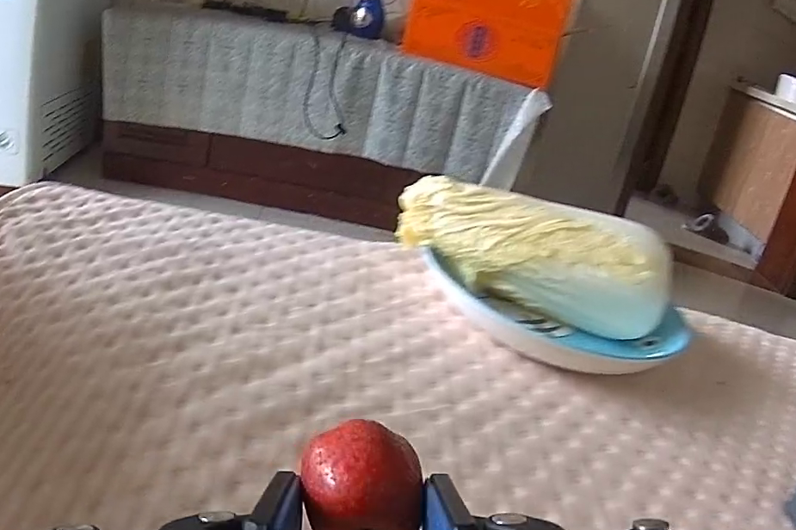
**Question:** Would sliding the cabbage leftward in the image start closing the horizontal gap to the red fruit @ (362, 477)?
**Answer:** yes

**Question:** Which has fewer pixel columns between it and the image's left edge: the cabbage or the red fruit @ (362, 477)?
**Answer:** the red fruit

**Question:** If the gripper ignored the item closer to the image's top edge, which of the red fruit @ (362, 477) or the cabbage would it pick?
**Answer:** the red fruit

